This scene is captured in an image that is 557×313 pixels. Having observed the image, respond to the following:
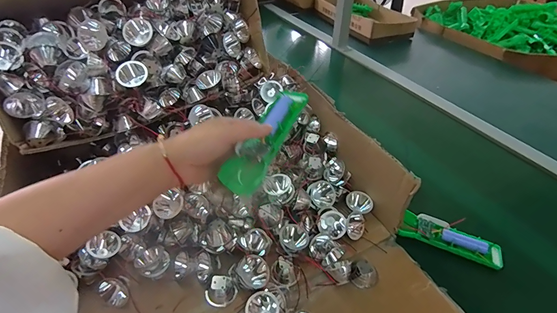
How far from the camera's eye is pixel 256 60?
1.878ft

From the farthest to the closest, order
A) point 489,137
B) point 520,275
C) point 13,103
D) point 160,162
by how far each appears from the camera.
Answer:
point 489,137 → point 520,275 → point 13,103 → point 160,162

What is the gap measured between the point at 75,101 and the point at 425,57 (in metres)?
0.987

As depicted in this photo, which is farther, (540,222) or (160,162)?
(540,222)

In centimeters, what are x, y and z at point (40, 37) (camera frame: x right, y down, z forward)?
(-32.4, -16.2, 41.9)

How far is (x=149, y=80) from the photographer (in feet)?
1.661

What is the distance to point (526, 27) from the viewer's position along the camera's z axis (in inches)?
41.46

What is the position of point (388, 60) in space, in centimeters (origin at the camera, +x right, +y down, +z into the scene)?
(35.1, -30.8, 104.2)

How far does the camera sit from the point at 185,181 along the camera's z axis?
0.347 metres

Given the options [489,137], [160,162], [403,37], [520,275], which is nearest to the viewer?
[160,162]

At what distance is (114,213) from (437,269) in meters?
0.621

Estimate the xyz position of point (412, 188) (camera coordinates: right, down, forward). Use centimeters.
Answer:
(19.1, 4.6, 47.9)

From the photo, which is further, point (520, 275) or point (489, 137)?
point (489, 137)

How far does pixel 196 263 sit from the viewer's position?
46.5cm

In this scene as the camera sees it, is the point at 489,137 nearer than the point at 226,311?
No

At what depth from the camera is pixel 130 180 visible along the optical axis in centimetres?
30.4

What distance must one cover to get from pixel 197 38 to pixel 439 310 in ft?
1.766

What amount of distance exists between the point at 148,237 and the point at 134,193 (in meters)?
0.187

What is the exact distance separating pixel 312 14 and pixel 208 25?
86.8 cm

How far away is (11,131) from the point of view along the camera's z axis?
0.426 metres

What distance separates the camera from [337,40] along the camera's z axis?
1046 mm

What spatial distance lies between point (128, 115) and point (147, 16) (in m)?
0.158

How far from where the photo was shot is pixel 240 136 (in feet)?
1.135
